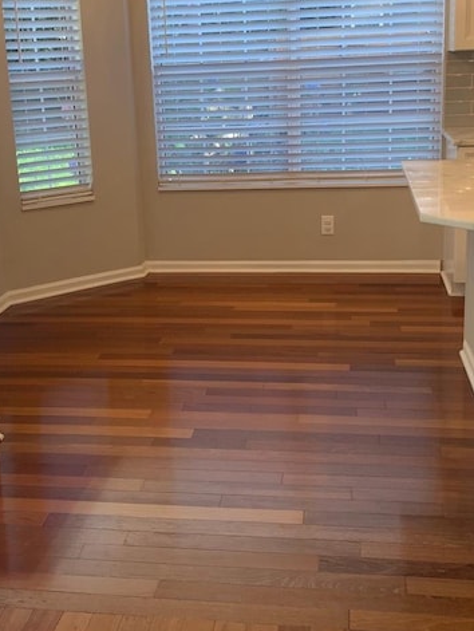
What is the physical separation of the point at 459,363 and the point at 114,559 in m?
2.05

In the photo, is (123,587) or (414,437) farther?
(414,437)

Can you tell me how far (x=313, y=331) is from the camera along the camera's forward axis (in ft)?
14.6

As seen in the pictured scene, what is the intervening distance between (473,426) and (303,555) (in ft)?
3.60

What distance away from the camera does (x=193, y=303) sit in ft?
16.5

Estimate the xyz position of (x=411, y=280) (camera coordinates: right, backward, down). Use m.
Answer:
(1.09, -5.30, -0.22)

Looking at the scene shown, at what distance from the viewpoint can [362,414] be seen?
344 centimetres

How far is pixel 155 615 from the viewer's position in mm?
2265

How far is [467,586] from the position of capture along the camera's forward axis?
2361 mm

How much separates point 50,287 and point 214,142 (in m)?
1.41

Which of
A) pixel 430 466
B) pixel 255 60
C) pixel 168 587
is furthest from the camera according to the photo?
pixel 255 60

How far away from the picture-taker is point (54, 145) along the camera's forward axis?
504 centimetres

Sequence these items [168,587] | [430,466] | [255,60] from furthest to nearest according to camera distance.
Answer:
[255,60]
[430,466]
[168,587]

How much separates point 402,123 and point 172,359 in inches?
87.8

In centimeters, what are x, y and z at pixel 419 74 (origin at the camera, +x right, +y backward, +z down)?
(112, -512, -148)

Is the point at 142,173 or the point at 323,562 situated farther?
the point at 142,173

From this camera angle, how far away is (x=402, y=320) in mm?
4570

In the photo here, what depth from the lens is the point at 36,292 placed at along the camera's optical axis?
5.19m

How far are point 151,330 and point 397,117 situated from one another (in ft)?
6.77

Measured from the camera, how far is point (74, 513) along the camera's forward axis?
2770mm

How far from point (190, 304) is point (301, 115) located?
142 cm

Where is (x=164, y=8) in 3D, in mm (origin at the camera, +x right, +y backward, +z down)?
(-459, -5167, -1930)

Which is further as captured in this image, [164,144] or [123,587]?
[164,144]
